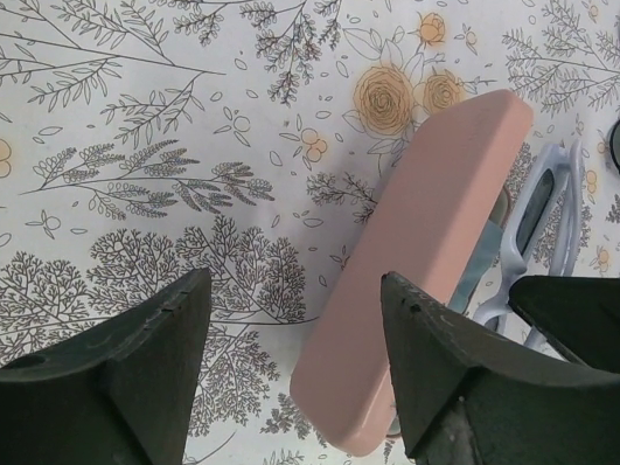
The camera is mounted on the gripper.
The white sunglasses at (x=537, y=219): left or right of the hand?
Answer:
right
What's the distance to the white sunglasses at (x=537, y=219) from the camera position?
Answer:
220 mm
